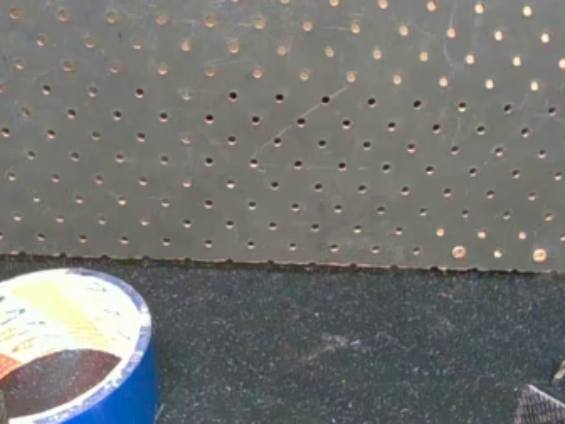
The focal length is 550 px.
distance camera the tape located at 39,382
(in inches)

Roughly 10.2 in from the viewpoint.

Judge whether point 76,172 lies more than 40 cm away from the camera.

no

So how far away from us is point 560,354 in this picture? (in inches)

Somewhere near 11.7 in.

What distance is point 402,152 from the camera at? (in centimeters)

About 31.9 cm.

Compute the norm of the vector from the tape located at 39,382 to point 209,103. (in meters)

They're about 0.168 m apart.

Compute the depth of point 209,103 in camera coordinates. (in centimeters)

It's roughly 30.5 cm from the lens.

